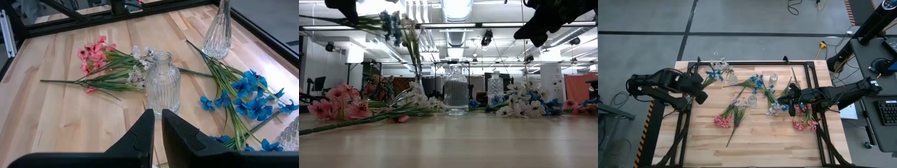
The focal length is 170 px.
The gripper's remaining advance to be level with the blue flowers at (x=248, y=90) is 165 mm.
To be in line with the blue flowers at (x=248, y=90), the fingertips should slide 163 mm to the right.
